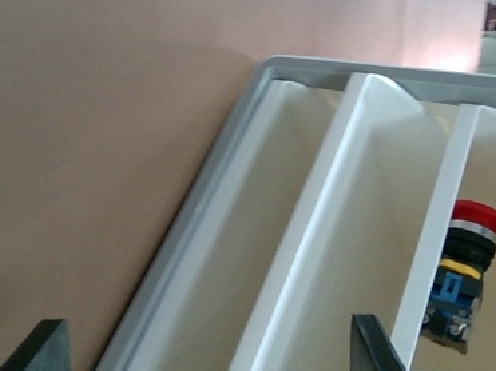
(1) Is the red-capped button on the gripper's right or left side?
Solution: right
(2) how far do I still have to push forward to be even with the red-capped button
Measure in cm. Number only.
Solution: 12.8
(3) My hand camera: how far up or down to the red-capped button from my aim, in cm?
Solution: up 1.0
